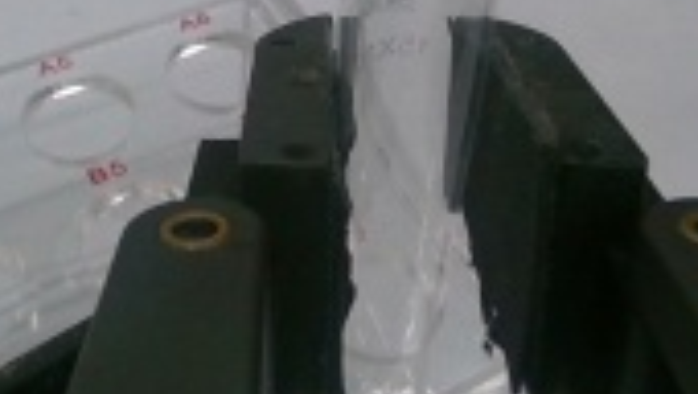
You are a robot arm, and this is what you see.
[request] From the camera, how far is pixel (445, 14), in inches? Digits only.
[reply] 3.3
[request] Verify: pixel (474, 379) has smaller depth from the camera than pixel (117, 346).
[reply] No
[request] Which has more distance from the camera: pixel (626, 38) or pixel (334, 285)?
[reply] pixel (626, 38)
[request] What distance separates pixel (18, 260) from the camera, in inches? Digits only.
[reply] 4.7
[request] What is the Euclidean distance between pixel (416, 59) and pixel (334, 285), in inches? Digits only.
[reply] 0.9
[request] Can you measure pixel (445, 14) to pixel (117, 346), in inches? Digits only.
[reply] 1.7
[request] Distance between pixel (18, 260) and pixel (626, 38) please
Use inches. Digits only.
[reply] 8.0
